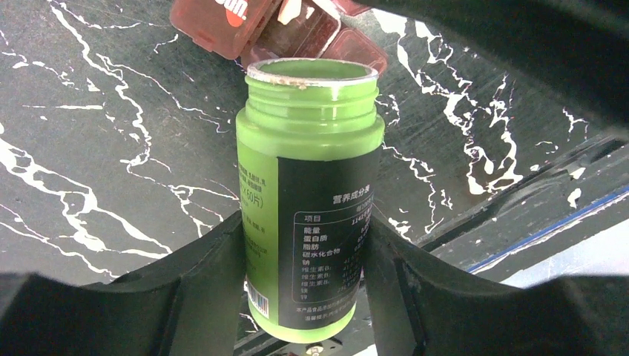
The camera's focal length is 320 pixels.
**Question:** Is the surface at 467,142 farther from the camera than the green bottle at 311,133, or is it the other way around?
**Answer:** My answer is the surface at 467,142.

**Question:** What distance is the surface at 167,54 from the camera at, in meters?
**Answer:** The surface at 167,54 sits about 0.14 m away.

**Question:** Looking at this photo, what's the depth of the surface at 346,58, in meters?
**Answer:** It's 0.14 m away.

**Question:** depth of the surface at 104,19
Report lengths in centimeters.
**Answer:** Approximately 13 cm.

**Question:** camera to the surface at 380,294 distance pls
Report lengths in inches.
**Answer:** Its depth is about 4 in.

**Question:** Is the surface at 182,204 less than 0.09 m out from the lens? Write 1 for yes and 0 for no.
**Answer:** 0

